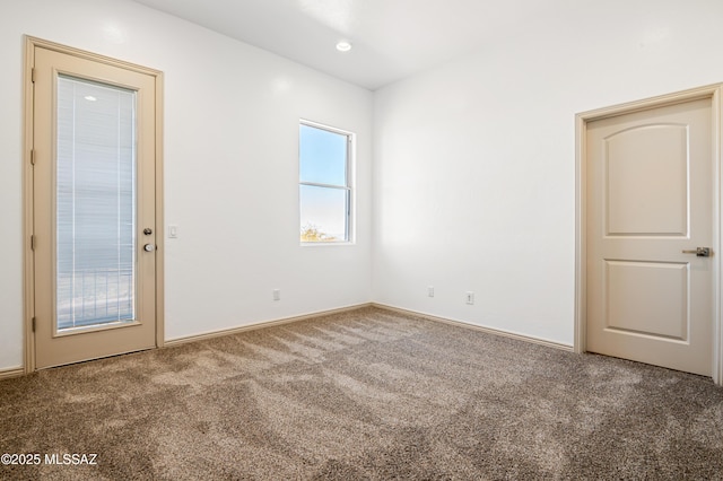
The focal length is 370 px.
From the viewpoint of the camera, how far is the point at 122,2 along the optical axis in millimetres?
3070

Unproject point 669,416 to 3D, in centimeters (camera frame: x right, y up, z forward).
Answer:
(177, -101, 211)

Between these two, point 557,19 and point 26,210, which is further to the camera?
point 557,19

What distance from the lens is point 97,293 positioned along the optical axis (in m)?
3.01

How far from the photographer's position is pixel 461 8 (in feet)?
10.6

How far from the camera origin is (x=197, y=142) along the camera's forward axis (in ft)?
11.6

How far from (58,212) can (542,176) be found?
412 cm

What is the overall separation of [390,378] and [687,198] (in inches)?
103

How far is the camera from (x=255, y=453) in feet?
5.71

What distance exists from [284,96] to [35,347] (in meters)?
3.23

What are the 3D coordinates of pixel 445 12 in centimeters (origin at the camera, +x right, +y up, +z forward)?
(75, 204, 329)

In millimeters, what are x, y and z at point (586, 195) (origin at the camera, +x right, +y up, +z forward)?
(1998, 396, 3256)

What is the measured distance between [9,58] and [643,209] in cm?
492

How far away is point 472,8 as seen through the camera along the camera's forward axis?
321cm

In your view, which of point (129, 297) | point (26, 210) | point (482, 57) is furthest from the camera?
point (482, 57)

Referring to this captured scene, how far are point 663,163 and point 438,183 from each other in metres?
2.07

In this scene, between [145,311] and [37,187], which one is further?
[145,311]

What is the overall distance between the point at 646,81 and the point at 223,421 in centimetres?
384

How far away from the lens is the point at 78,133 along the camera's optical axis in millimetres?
2906

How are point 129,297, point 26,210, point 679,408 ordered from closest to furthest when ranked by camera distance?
point 679,408 < point 26,210 < point 129,297

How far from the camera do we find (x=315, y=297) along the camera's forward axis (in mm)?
4535

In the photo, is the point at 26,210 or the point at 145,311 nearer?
the point at 26,210

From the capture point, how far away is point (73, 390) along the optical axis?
95.3 inches
